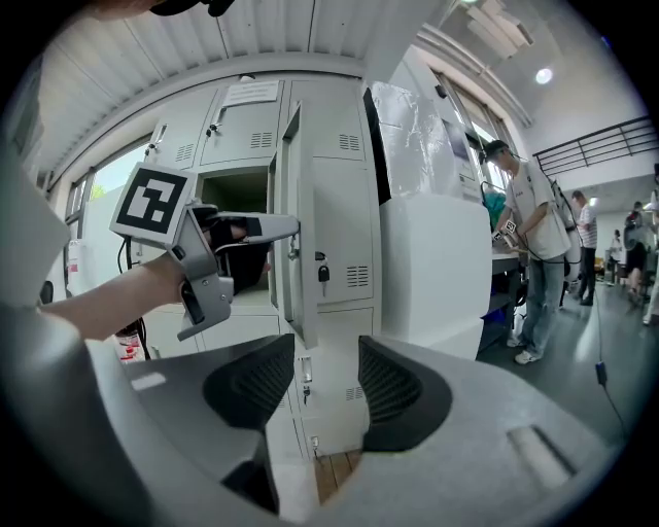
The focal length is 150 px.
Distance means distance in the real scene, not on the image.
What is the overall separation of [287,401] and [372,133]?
3.531ft

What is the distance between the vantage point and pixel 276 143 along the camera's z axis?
409mm

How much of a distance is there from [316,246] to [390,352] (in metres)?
0.374

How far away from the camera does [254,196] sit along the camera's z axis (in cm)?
63.4

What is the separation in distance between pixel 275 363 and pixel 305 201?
177mm

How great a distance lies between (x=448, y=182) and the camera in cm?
54.2

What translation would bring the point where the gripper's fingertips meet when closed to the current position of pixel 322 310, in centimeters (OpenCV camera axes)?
(-0.5, 9.3, 32.9)

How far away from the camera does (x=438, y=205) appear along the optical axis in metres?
0.436

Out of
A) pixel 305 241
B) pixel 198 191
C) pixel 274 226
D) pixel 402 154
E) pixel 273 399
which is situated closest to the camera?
pixel 273 399

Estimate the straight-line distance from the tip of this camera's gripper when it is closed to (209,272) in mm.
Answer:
99

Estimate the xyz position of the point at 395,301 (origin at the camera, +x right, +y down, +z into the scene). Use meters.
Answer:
(0.227, 0.136, 0.478)

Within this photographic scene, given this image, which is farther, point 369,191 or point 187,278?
point 369,191

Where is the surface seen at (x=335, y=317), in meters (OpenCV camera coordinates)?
(0.025, 0.171, 0.442)

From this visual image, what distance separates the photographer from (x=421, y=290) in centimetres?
42.8

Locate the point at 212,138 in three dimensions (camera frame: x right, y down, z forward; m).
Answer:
(-0.385, -0.410, 0.372)

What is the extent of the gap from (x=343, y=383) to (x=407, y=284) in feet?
1.300

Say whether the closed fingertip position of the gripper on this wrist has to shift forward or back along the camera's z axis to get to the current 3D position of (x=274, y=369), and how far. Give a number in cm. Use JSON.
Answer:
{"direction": "back", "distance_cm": 3.4}

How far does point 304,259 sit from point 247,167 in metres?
0.407

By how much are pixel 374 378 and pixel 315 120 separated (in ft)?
2.124

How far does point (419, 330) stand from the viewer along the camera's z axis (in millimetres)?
429

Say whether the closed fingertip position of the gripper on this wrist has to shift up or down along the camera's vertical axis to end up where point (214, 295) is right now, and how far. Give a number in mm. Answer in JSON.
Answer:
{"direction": "up", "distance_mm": 22}

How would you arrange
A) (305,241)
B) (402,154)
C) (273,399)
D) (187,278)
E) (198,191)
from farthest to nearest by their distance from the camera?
(402,154)
(198,191)
(305,241)
(187,278)
(273,399)

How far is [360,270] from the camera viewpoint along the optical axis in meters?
0.450

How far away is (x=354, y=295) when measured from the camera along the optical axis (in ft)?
1.472

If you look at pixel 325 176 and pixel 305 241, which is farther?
pixel 325 176

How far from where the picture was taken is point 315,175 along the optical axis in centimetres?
42.7

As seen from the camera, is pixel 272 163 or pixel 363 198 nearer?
pixel 272 163
